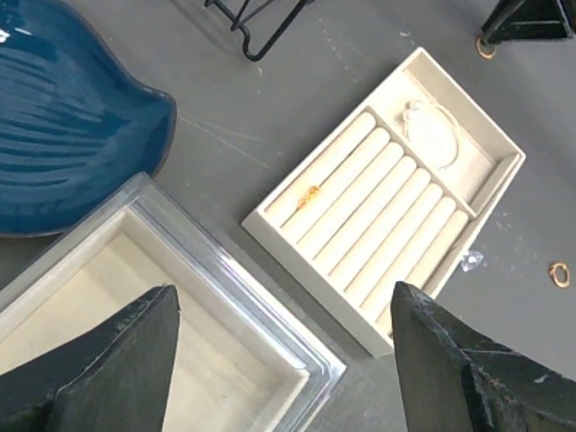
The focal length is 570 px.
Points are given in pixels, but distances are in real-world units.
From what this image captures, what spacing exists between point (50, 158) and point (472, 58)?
40.3cm

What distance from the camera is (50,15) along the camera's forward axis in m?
0.350

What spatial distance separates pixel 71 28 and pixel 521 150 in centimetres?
40.2

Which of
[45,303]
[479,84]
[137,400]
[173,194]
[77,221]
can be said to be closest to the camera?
[137,400]

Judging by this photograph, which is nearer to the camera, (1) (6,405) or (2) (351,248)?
(1) (6,405)

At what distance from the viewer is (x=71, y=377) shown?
0.086 metres

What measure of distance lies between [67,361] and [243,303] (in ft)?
0.653

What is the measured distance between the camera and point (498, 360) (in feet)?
0.307

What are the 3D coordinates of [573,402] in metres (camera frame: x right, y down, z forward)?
(0.038, 0.025, 0.075)

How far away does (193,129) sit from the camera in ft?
1.313

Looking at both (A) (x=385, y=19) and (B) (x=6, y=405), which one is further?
(A) (x=385, y=19)

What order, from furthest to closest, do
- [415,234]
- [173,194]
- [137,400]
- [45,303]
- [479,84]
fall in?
[479,84], [415,234], [173,194], [45,303], [137,400]

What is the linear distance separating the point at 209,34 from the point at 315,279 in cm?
20.6

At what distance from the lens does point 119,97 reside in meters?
0.358

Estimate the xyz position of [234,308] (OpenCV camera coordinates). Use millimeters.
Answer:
(-28, 48, 293)

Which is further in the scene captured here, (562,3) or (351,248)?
(562,3)

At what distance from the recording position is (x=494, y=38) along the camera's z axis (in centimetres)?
54.9

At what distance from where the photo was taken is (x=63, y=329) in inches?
11.04

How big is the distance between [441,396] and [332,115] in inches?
14.67

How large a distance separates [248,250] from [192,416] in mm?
124

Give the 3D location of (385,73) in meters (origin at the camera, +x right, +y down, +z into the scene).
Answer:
(0.084, -0.124, 0.496)

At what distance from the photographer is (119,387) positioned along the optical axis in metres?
0.098

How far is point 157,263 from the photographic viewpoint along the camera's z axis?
0.304 m
